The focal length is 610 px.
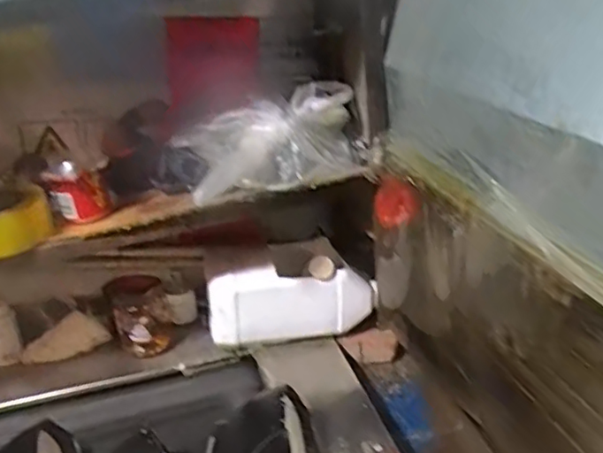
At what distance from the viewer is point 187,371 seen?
3.160 ft

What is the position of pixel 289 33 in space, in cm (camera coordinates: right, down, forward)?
(-2.1, -33.7, 107.0)

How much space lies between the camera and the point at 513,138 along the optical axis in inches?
23.44

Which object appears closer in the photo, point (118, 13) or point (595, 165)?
point (595, 165)

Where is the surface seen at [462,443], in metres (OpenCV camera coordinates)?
(0.228, 0.307, 0.866)

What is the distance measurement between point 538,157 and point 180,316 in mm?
715

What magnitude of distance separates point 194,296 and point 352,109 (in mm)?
422

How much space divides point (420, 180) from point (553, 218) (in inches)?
10.43

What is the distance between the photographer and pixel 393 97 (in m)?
0.845

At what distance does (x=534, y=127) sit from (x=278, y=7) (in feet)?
1.986

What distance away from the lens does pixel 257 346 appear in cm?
98.2

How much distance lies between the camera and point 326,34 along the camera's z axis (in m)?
0.985

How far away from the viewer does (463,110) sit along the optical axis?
2.197 feet

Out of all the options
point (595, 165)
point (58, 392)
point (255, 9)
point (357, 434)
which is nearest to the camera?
point (595, 165)

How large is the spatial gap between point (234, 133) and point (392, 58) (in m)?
0.246

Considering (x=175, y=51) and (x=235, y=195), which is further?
(x=175, y=51)

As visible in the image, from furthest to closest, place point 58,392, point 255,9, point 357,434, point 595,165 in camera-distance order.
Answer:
point 255,9, point 58,392, point 357,434, point 595,165

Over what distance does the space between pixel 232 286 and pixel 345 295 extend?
182mm

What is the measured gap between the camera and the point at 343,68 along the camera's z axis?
99.7cm

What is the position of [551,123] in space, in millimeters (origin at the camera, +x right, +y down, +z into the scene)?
(216, -89, 529)

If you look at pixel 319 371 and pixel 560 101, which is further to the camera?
pixel 319 371

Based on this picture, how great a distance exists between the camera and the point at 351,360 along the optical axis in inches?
38.72

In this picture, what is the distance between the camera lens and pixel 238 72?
1153mm
